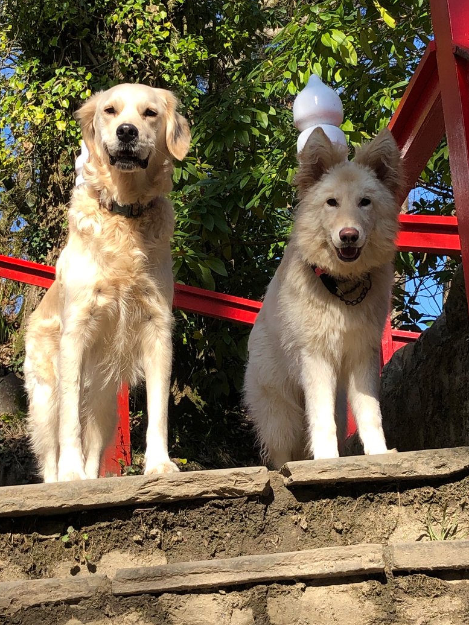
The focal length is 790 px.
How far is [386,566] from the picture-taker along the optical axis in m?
2.41

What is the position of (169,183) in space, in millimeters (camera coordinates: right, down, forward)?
(-337, -668, 4088)

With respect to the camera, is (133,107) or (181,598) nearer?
(181,598)

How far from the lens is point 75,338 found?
3718mm

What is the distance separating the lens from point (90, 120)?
4157 millimetres

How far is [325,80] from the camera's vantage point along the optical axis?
6.81 m

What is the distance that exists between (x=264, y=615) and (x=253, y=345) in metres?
2.06

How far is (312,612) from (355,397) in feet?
4.54

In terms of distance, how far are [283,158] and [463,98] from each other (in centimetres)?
372

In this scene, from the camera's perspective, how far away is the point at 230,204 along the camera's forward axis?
7103 mm

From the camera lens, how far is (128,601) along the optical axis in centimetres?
238

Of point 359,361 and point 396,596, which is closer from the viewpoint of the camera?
point 396,596

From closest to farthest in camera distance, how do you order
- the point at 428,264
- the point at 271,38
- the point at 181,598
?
the point at 181,598 → the point at 428,264 → the point at 271,38

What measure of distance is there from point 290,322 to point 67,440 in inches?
45.3

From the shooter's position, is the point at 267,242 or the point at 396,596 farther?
the point at 267,242

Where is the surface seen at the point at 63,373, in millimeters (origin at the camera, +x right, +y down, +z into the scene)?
(-802, 287, 3684)

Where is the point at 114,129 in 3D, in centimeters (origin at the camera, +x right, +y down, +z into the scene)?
(-59, -90, 391)

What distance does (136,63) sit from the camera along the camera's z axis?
8037 millimetres

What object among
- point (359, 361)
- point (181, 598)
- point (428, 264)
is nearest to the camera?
point (181, 598)

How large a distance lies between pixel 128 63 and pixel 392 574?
6592 mm

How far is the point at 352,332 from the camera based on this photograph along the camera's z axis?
3563 mm

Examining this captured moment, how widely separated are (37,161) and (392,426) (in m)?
5.53

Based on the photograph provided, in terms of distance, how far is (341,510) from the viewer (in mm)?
2640
